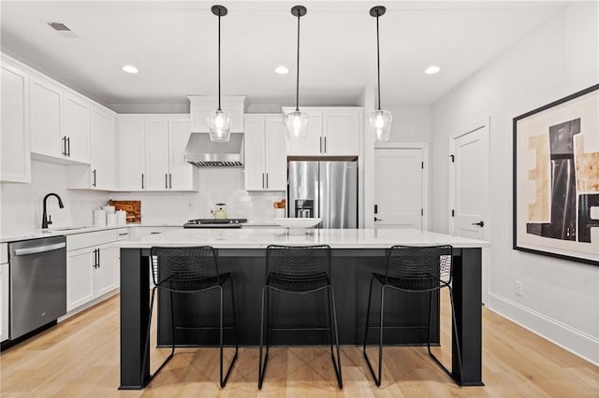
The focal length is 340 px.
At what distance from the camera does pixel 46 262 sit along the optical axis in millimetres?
3025

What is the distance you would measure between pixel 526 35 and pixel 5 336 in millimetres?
5018

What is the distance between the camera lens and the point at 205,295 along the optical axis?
2.65m

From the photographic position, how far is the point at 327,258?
2.16 metres

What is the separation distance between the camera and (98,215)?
4.52 m

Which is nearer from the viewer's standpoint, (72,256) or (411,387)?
(411,387)

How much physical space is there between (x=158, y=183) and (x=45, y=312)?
2.24m

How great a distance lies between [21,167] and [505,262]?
4.58 metres

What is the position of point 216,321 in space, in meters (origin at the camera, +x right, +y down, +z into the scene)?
(-0.64, 0.95, 2.67)

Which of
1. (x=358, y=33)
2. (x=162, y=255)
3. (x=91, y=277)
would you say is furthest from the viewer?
(x=91, y=277)

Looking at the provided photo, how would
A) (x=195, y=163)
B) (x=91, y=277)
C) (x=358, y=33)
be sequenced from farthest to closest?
(x=195, y=163), (x=91, y=277), (x=358, y=33)

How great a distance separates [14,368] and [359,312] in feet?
8.14

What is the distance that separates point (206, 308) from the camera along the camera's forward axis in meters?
2.67

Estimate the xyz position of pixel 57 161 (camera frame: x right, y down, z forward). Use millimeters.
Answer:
(-2636, -413, 3752)

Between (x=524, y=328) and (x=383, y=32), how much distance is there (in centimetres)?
295

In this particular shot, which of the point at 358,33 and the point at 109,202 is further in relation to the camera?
the point at 109,202

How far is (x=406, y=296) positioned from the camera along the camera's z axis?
2.68 meters

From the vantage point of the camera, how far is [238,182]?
5.20m

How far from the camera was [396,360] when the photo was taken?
250 cm

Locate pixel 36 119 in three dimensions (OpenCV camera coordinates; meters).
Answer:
(-2.45, -0.74, 3.20)

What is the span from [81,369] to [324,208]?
9.93ft

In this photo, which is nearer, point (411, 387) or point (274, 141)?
point (411, 387)

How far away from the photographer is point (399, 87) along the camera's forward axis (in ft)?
14.9
